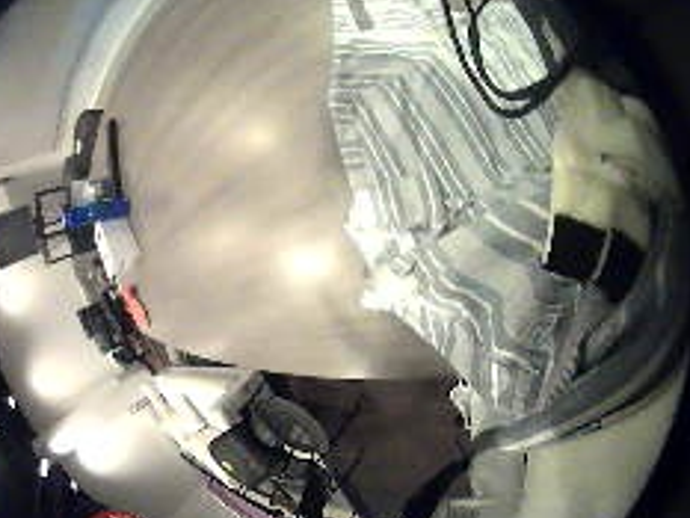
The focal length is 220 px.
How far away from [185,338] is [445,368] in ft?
2.431

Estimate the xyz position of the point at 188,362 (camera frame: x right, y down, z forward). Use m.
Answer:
(-1.893, 1.251, 2.076)

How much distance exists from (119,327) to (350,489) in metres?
4.057

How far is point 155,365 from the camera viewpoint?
2.667 meters

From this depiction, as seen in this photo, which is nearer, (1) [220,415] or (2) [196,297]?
(2) [196,297]

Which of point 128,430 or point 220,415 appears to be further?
point 128,430

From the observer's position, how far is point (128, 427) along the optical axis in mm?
1922

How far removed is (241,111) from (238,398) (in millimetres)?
1574

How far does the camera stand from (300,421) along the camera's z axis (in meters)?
0.998

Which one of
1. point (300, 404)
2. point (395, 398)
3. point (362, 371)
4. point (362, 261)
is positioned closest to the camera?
point (362, 261)

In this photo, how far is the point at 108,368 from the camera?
7.360 ft

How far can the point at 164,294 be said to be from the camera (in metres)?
0.554

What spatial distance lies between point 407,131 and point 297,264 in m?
0.247

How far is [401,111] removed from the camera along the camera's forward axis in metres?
0.252

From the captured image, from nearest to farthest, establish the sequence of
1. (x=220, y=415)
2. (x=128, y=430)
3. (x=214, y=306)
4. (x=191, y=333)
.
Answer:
(x=214, y=306) → (x=191, y=333) → (x=220, y=415) → (x=128, y=430)

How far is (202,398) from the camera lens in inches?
52.42

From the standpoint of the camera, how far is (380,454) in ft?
4.871

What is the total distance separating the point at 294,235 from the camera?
34.4 cm

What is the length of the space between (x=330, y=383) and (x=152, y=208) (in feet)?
4.932

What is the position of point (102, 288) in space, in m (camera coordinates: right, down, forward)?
(-3.818, 0.331, 2.181)

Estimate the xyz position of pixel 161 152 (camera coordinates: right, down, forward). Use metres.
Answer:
(-0.435, -0.289, 0.409)

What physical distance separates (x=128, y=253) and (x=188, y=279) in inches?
12.33

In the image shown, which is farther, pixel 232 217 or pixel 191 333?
pixel 191 333
